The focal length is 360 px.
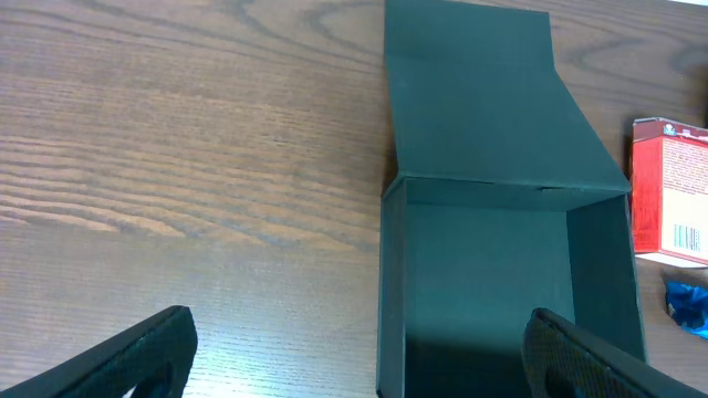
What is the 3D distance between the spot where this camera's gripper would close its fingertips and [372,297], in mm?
251

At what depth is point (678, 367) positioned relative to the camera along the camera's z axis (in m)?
0.354

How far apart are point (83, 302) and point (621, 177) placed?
48.1 centimetres

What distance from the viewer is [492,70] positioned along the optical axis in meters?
0.394

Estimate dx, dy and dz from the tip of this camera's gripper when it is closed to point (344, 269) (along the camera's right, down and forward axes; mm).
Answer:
(-11, 33, 246)

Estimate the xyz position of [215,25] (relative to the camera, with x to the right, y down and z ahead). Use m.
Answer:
(-0.152, -0.186, 0.383)

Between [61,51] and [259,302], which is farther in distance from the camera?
[61,51]

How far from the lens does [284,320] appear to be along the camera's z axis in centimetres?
32.6

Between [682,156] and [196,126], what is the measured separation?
1.602ft

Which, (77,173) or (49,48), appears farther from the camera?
(49,48)

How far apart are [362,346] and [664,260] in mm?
314

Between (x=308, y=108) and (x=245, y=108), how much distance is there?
0.064m

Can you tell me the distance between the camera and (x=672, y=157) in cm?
35.7

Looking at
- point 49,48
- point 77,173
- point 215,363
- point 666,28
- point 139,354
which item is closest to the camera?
point 139,354

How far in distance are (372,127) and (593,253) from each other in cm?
24.3

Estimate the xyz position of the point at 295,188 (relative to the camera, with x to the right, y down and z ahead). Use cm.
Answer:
(-6.0, -1.1, 35.3)

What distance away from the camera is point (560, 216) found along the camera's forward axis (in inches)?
14.65

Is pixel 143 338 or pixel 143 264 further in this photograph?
pixel 143 264

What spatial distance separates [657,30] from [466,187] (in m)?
0.375

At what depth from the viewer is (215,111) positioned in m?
0.362

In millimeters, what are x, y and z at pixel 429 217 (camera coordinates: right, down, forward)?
(72, 18, 358)

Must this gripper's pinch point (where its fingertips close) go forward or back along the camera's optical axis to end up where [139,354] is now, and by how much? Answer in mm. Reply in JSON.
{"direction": "back", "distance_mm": 22}

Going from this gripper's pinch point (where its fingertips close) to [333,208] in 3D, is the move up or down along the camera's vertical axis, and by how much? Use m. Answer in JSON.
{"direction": "up", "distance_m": 0.025}

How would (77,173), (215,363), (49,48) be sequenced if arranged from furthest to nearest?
1. (49,48)
2. (77,173)
3. (215,363)

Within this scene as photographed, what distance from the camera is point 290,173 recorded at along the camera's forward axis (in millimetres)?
356

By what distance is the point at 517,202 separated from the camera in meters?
0.340

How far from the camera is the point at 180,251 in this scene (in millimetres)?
330
